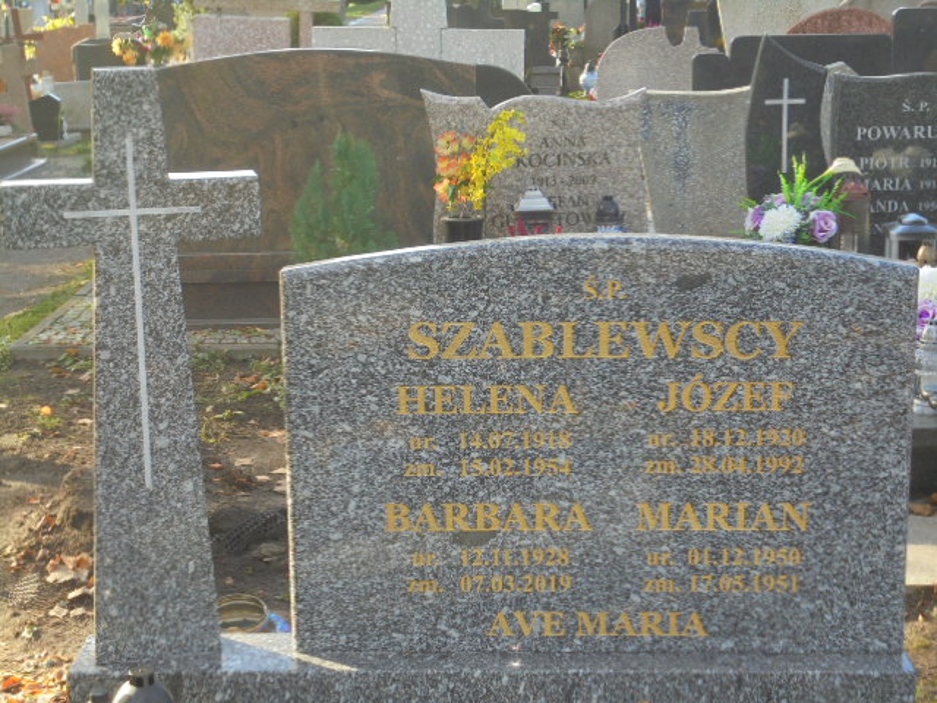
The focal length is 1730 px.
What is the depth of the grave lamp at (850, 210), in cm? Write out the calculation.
Endpoints: (845, 157), (858, 252)
Physical size ≈ 28.8 cm
Size in pixels = √((858 - 845)² + (252 - 157)²) = 96 px
Distance from the camera = focal length × physical size / size in pixels = 1730 × 28.8 / 96 = 519.0 cm
